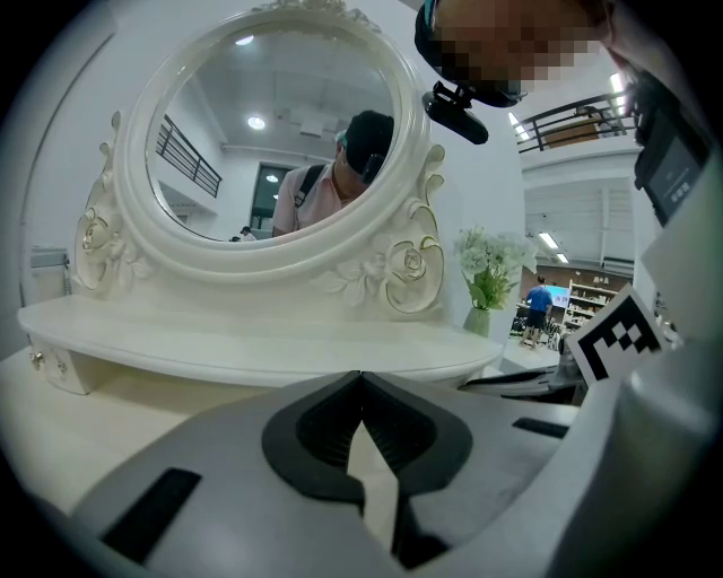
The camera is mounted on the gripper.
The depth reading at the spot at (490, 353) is 0.174 m.
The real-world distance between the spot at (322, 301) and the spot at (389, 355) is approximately 0.118 m.
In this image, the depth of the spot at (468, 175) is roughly 0.335 m.
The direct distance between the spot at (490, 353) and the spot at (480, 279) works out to 0.147 m.
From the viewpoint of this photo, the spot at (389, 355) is 0.160 m away.
